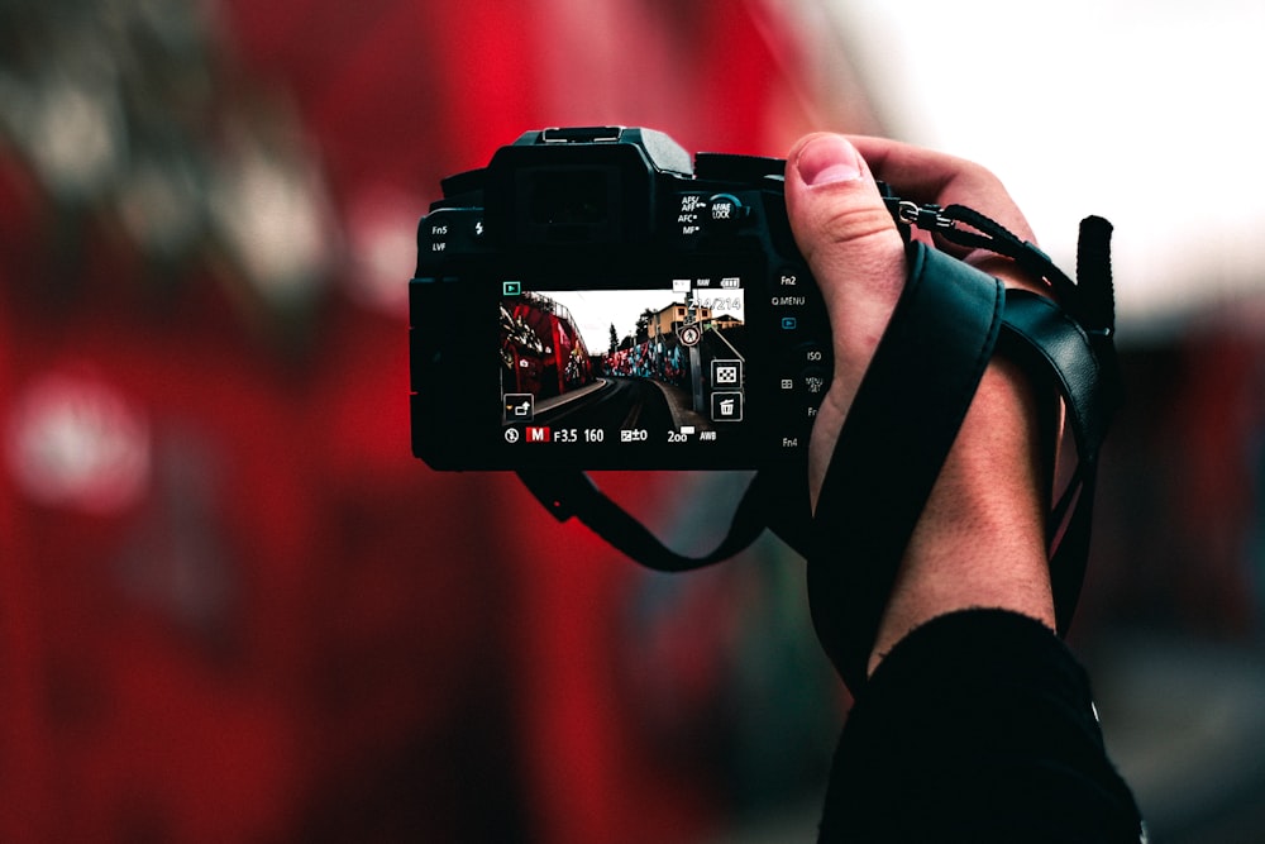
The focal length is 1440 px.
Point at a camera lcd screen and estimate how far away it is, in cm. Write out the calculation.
Location: (624, 366)
Endpoints: (500, 368), (745, 361)
Span in the image = sqrt((745 - 500)^2 + (368 - 361)^2) = 245 px
Physical span ≈ 6.4 cm
Distance from the camera = focal length * physical span / span in the image = 1440 * 6.4 / 245 = 37.6 cm
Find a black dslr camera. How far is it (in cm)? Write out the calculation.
Location: (614, 313)
Endpoints: (413, 309), (822, 316)
Span in the image = sqrt((822 - 413)^2 + (316 - 309)^2) = 409 px
Physical span ≈ 10.7 cm
Distance from the camera = focal length * physical span / span in the image = 1440 * 10.7 / 409 = 37.7 cm
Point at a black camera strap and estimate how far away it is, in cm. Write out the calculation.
Location: (913, 430)
Endpoints: (650, 567), (1111, 284)
Span in the image = sqrt((1111 - 650)^2 + (567 - 284)^2) = 541 px
Physical span ≈ 12.9 cm
Distance from the camera = focal length * physical span / span in the image = 1440 * 12.9 / 541 = 34.3 cm
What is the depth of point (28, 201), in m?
0.437
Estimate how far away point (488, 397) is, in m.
0.378
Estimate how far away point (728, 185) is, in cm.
37.6
